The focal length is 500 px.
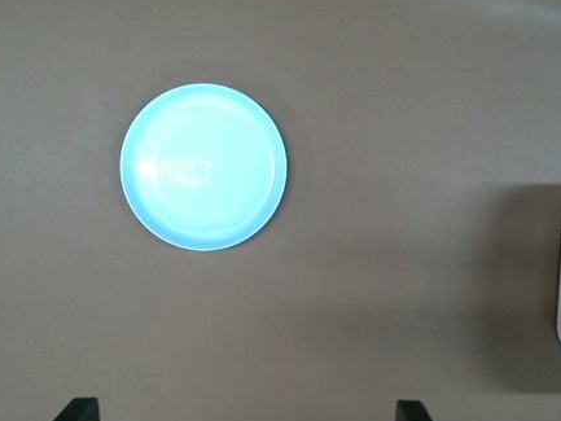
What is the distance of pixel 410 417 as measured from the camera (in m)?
0.14

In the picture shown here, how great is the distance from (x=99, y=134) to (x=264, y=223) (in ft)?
0.70

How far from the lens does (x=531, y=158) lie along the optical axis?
60.4 centimetres

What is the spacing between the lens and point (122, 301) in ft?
1.90

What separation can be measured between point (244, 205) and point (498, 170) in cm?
30.6

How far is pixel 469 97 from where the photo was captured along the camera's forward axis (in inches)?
23.57

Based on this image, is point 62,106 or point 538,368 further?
point 538,368

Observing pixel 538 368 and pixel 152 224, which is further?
pixel 538 368

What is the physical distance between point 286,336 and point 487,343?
0.811 ft

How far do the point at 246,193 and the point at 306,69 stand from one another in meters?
0.16

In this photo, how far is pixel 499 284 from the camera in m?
0.60

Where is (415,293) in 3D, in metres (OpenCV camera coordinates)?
(0.162, 0.100, 0.599)

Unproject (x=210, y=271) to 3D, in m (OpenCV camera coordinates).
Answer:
(-0.082, 0.072, 0.584)

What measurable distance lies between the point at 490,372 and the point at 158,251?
1.406ft

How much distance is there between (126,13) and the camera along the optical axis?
1.882 feet

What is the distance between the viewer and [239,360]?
58.8 cm

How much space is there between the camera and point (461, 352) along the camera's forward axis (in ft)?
1.98

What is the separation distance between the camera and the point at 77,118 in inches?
22.53

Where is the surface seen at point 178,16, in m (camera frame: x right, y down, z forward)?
(-0.116, -0.219, 0.577)

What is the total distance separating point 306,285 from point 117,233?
0.23m
